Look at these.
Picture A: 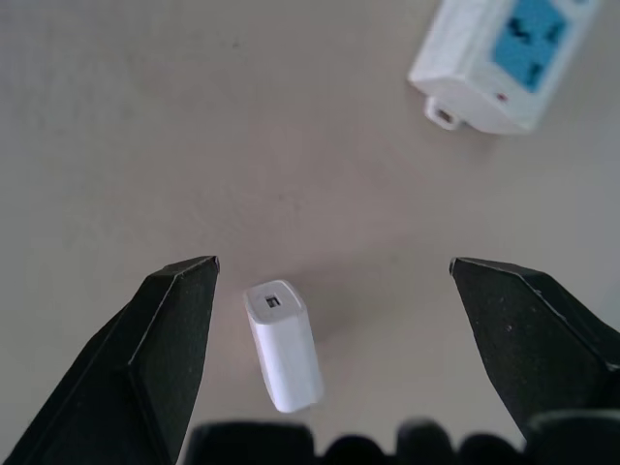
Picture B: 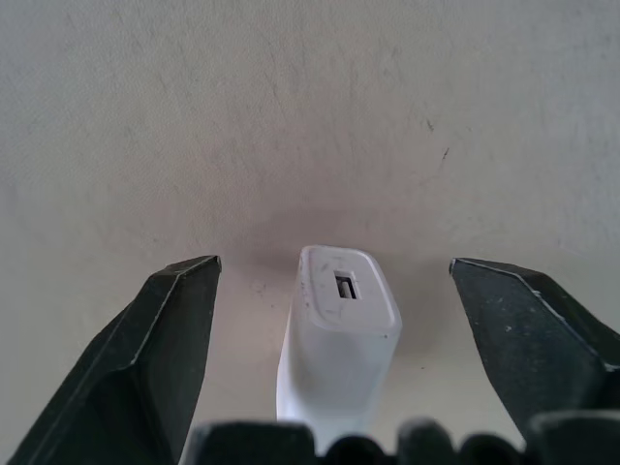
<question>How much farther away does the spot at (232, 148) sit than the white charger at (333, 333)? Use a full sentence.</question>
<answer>Relative to the white charger at (333, 333), the spot at (232, 148) is further back by 20 mm.</answer>
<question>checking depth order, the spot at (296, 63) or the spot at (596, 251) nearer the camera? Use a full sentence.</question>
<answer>Of the two, the spot at (296, 63) and the spot at (596, 251), the one nearest the camera is the spot at (296, 63).</answer>
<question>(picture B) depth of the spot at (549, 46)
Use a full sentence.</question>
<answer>The distance from the camera to the spot at (549, 46) is 95 mm.</answer>
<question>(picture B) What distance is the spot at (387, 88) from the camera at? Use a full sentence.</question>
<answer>Along the camera's viewing axis, the spot at (387, 88) is 97 mm out.</answer>
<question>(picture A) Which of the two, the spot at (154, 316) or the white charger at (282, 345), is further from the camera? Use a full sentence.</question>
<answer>Of the spot at (154, 316) and the white charger at (282, 345), the camera is farther from the white charger at (282, 345).</answer>
